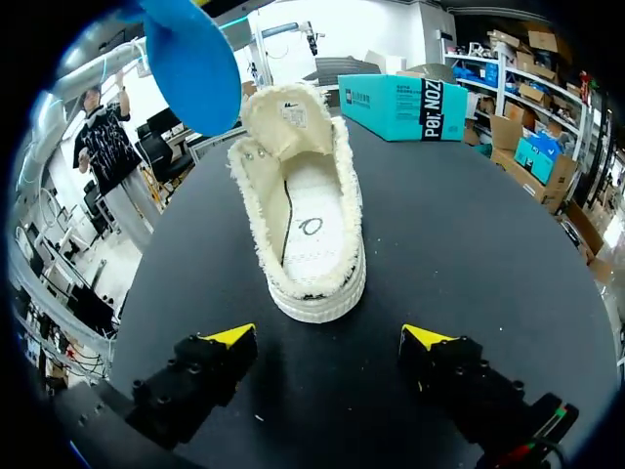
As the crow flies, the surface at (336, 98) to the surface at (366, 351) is 174.2 cm.
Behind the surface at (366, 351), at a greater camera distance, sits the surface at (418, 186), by 12.1 cm.
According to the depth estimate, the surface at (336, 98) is 131.2 cm from the camera.
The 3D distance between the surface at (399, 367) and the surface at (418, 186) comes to 22.4 cm.
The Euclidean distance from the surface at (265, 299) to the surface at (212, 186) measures 28.1 cm.
